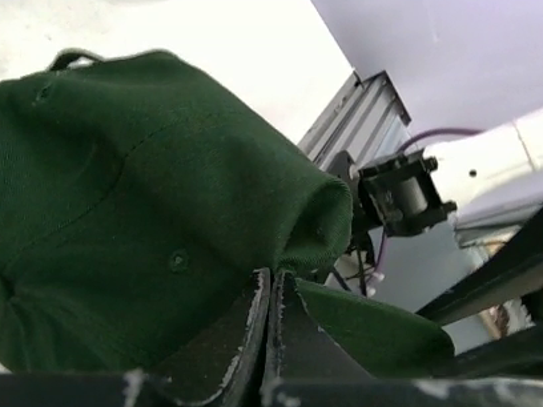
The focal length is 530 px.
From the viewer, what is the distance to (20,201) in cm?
17.3

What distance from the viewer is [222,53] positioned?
0.565 metres

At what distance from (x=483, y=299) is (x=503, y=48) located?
0.633m

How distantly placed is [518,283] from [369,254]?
0.438 m

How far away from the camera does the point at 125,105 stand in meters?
0.170

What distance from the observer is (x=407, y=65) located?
0.796 m

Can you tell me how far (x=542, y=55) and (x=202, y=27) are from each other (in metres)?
0.466

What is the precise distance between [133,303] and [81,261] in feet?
0.072

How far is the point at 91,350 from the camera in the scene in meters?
0.165

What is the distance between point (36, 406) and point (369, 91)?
0.795 m

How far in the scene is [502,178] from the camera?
0.477 metres

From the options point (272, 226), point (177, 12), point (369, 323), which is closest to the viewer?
point (272, 226)

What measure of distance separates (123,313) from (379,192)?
1.295 feet

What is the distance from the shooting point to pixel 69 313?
0.547 feet

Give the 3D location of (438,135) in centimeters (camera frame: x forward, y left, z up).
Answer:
(82.9, -26.7, 10.9)

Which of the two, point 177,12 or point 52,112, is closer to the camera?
point 52,112

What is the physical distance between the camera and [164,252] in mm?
160

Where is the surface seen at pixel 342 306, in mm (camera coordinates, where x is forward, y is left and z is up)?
(166, -23, -33)

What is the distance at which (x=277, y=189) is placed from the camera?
158mm

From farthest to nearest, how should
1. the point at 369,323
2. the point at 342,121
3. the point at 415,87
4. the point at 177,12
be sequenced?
the point at 415,87, the point at 342,121, the point at 177,12, the point at 369,323

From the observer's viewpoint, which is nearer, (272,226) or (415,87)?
(272,226)

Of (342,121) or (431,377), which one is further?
(342,121)

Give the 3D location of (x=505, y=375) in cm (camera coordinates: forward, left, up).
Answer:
(18.9, -8.8, -6.5)
